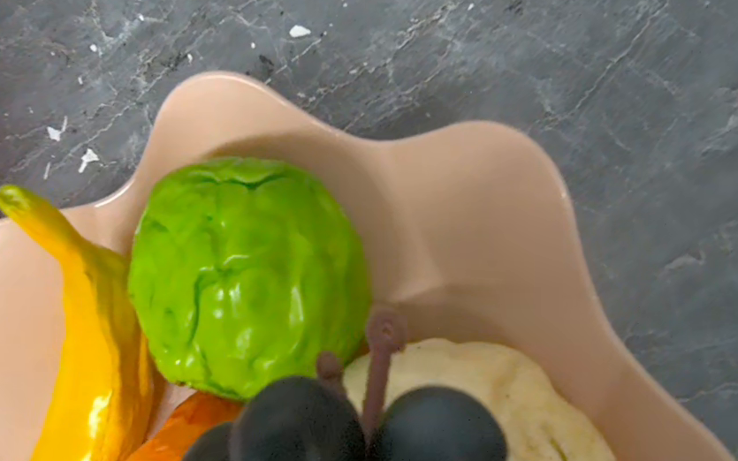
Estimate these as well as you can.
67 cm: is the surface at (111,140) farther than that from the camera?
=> no
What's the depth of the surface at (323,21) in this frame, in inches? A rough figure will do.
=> 10
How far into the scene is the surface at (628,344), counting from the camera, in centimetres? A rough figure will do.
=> 20
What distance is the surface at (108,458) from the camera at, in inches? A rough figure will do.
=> 7
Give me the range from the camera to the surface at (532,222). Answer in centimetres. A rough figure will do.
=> 16
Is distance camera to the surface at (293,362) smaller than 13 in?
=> yes
